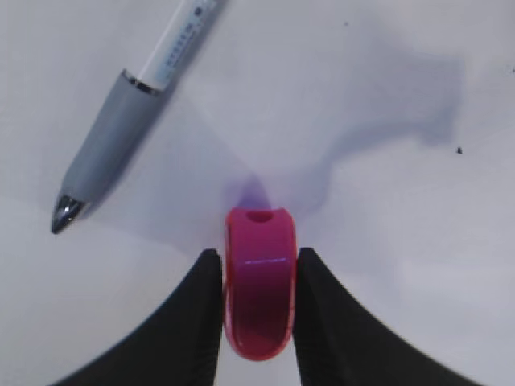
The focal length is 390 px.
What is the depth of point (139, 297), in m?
0.145
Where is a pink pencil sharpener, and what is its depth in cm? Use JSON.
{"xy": [259, 281], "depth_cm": 10.4}
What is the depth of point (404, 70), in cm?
11.9
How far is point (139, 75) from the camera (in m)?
0.104
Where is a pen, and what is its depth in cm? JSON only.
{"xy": [121, 145], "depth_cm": 11.3}
